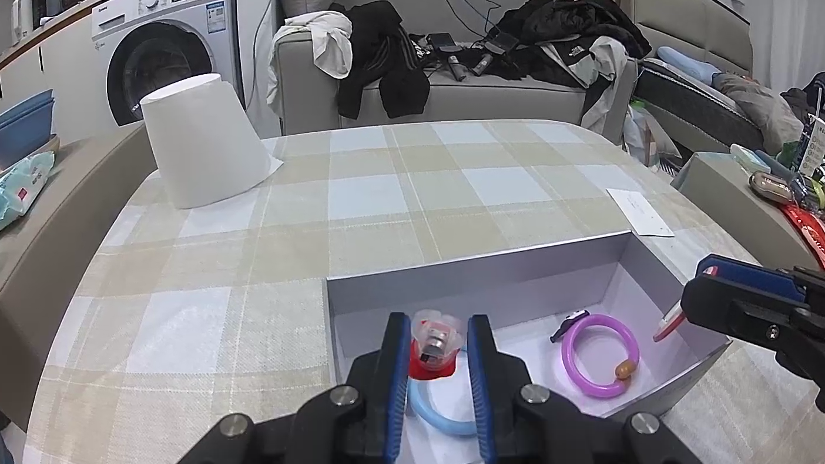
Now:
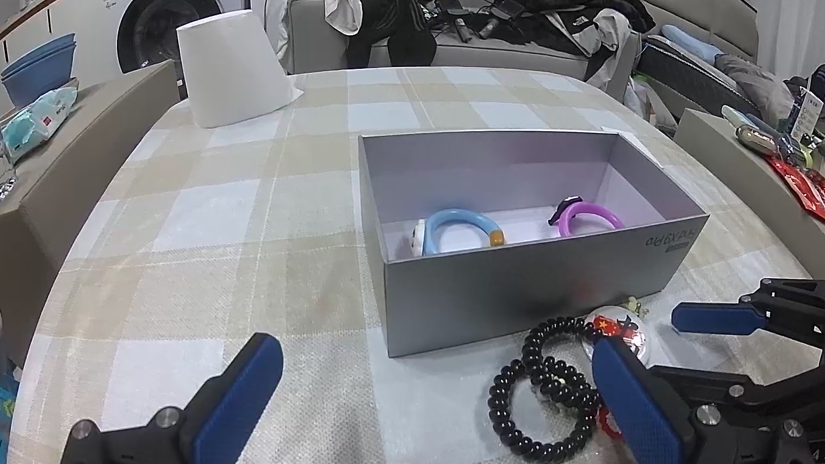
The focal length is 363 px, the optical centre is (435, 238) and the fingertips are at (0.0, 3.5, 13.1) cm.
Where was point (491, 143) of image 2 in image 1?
[486, 266]
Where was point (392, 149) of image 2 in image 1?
[365, 287]
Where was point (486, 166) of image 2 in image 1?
[481, 288]
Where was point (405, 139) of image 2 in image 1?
[381, 277]
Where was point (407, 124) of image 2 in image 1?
[393, 206]
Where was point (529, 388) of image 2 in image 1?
out of view
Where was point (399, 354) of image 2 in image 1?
out of view
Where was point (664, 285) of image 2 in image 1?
[676, 402]
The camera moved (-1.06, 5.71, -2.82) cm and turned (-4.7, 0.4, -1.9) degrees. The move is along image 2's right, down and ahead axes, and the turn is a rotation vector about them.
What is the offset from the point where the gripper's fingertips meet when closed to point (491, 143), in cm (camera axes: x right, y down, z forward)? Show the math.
In image 1: (486, 266)
Lens distortion: small
With the camera's turn undone = (486, 266) rotated by (4.7, -0.4, 1.9) degrees = (483, 238)
Parallax in y = 238 - 143 = 95 px
Pixels from centre = 238 - 238 = 0 px
Depth = (focal length · move down - pixels from centre · move ahead) / parallax = (363 · 5.71 - 0 · (-2.82)) / 95 = (2072.73 - 0) / 95 = 2072.73 / 95 = 21.8 cm
Right of the camera ≈ 3.5 cm
Down from the camera ≈ -5.9 cm
Offset = (right, down, depth) - fingertips = (3.5, -5.9, 21.8) - (0.0, 3.5, 13.1) = (3.5, -9.4, 8.7) cm
If I closed now, would that point be between the fingertips? no
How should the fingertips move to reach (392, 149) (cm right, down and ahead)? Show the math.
In image 1: (365, 287)
Lens distortion: small
With the camera's turn undone = (365, 287) rotated by (4.7, -0.4, 1.9) degrees = (362, 255)
Parallax in y = 255 - 149 = 106 px
Pixels from centre = 255 - 238 = 17 px
Depth = (focal length · move down - pixels from centre · move ahead) / parallax = (363 · 5.71 - 17 · (-2.82)) / 106 = (2072.73 - (-47.94)) / 106 = 2120.67 / 106 = 20.0 cm
Right of the camera = (x - centre x) · depth / focal length = (392 - 435) · 20.0 / 363 = -2.4 cm
Down from the camera = (y - centre y) · depth / focal length = (149 - 238) · 20.0 / 363 = -4.9 cm
Offset = (right, down, depth) - fingertips = (-2.4, -4.9, 20.0) - (0.0, 3.5, 13.1) = (-2.4, -8.4, 6.9) cm
If I closed now, would that point be between the fingertips? no
